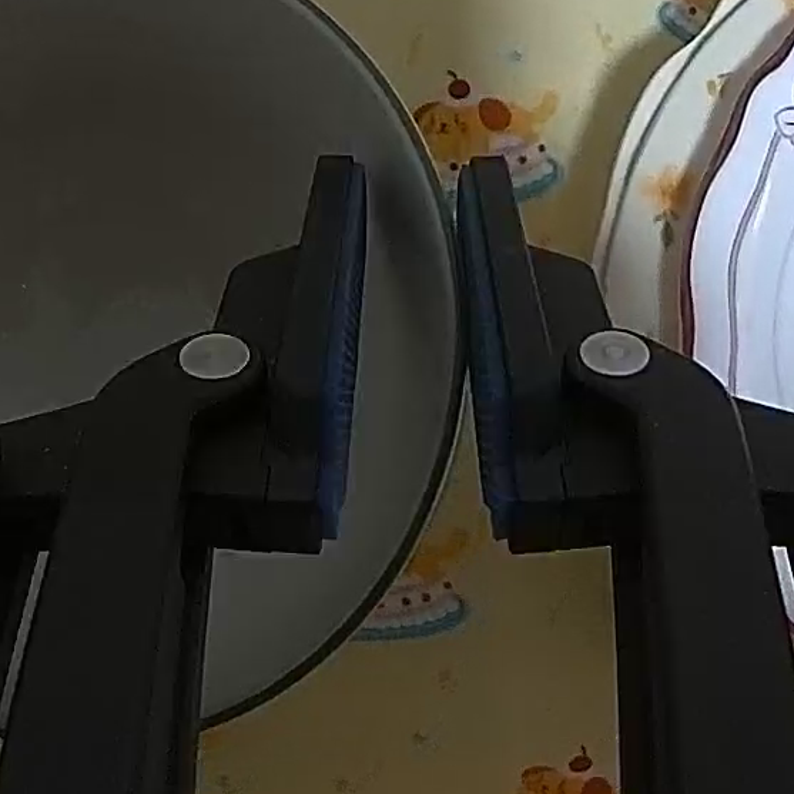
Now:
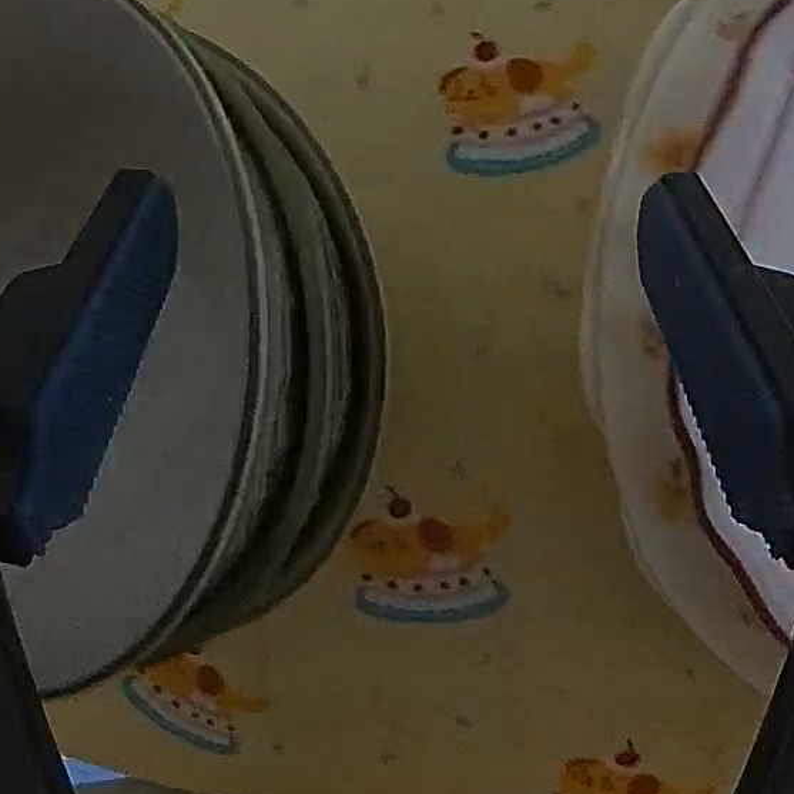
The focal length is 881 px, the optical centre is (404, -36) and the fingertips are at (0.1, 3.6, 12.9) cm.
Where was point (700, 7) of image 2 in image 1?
[688, 67]
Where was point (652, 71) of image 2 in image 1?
[648, 118]
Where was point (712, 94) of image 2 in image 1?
[703, 141]
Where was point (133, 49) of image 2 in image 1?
[264, 30]
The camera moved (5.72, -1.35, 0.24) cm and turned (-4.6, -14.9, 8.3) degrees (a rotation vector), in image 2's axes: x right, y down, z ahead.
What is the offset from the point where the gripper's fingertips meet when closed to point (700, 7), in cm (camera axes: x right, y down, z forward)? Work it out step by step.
Same point in image 1: (688, 67)
Lens distortion: small
Corrected for the turn = (688, 67) rotated by (4.6, 14.9, -8.3) degrees = (977, -61)
Disparity in x = 977 − 700 = 277 px
Pixels from centre = 977 − 404 = 573 px
Depth = (focal length × move right − pixels from centre × move ahead) ÷ disparity = (881 × 5.72 − 573 × 0.24) ÷ 277 = (5039.32 − 137.52) ÷ 277 = 4901.8 ÷ 277 = 17.7 cm
Right of the camera ≈ 6.2 cm
Down from the camera ≈ 0.9 cm
From the fingertips = (right, down, depth) − fingertips = (6.2, 0.9, 17.7) − (0.1, 3.6, 12.9) = (6.1, -2.7, 4.8) cm
Is that point where the fingertips would close? no
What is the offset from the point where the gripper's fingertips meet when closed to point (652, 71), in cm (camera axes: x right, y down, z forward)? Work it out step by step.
Same point in image 1: (648, 118)
Lens distortion: small
Corrected for the turn = (648, 118) rotated by (4.6, 14.9, -8.3) degrees = (933, 1)
Disparity in x = 933 − 652 = 281 px
Pixels from centre = 933 − 404 = 529 px
Depth = (focal length × move right − pixels from centre × move ahead) ÷ disparity = (881 × 5.72 − 529 × 0.24) ÷ 281 = (5039.32 − 126.96) ÷ 281 = 4912.36 ÷ 281 = 17.5 cm
Right of the camera ≈ 5.1 cm
Down from the camera ≈ 2.2 cm
From the fingertips = (right, down, depth) − fingertips = (5.1, 2.2, 17.5) − (0.1, 3.6, 12.9) = (5.0, -1.4, 4.6) cm
Is that point where the fingertips would close? no
